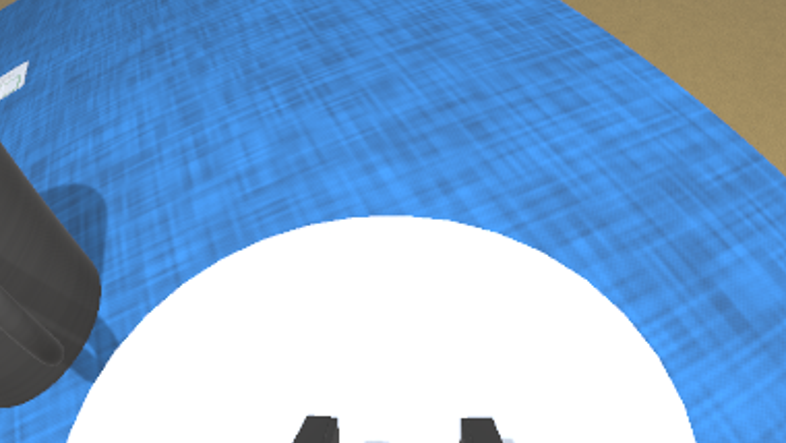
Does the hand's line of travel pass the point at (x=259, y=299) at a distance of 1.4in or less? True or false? false
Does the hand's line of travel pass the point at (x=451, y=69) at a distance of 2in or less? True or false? false
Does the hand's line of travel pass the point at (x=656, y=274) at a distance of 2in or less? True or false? false
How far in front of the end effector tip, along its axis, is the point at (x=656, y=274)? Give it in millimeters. about 77mm
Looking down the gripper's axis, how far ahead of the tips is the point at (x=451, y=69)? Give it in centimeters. about 19cm
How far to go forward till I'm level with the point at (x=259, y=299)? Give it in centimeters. about 7cm
